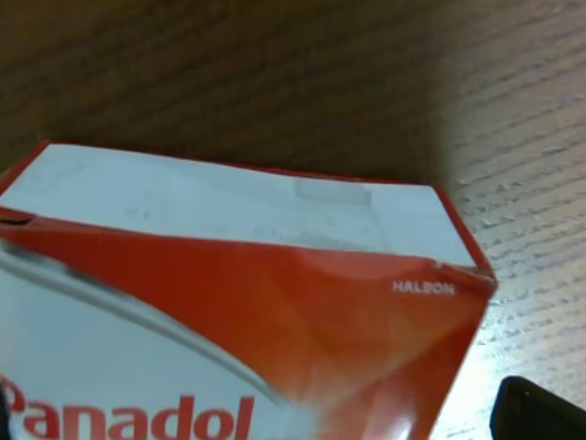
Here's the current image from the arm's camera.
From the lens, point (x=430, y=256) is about 0.070 metres away.
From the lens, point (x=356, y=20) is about 0.080 metres away.
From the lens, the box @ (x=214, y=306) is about 0.062 metres away.
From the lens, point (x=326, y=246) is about 0.067 metres away.
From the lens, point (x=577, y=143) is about 0.095 metres away.
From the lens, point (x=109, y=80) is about 0.079 metres away.
